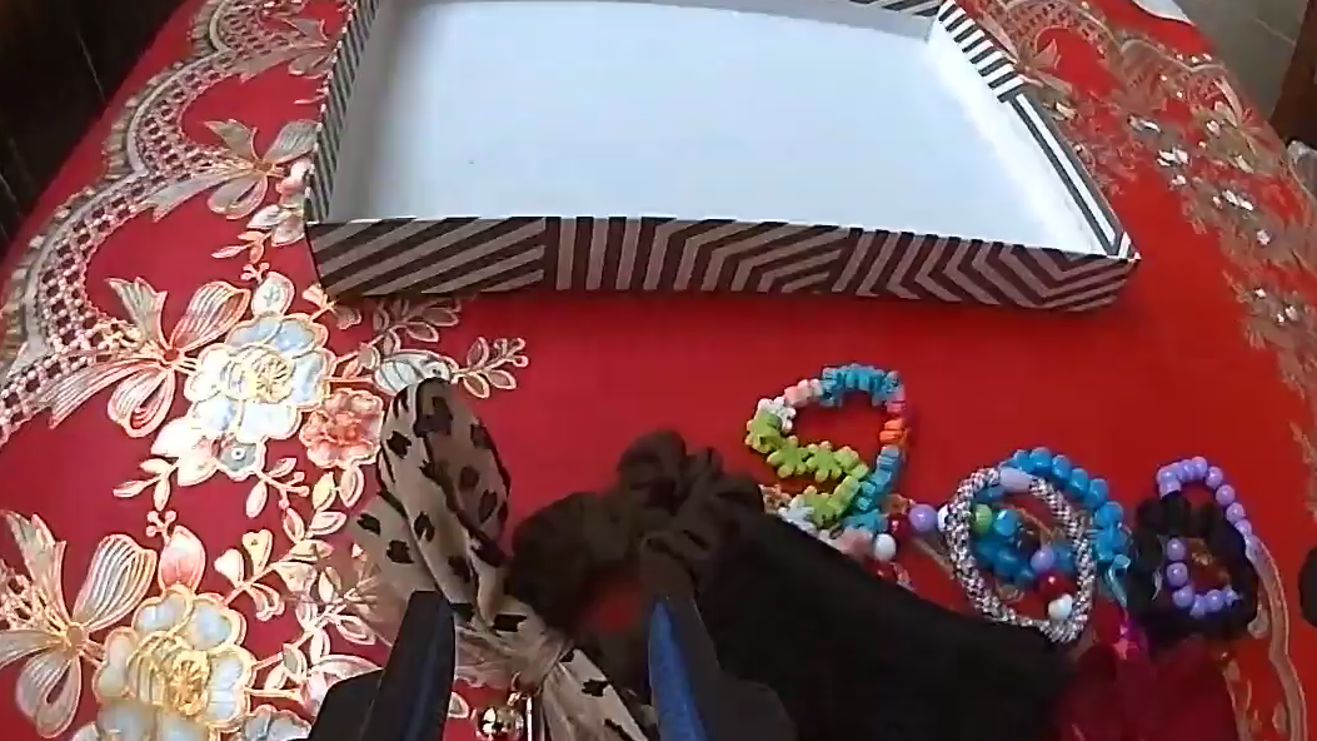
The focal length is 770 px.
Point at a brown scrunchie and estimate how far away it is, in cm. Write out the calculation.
Position in the image: (671, 507)
Endpoints: (550, 503), (693, 589)
Size in the image = √((693 − 550)² + (589 − 503)²) = 167 px
Physical size ≈ 4.4 cm
Distance from the camera = focal length × physical size ÷ size in the image = 770 × 4.4 ÷ 167 = 20.3 cm
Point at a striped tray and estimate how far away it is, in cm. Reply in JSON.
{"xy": [358, 253], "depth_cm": 24.1}
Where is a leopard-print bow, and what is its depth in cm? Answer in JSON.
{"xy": [434, 518], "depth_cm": 18.3}
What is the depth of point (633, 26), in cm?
36.3
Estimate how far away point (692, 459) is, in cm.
21.9
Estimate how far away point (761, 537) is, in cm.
18.1
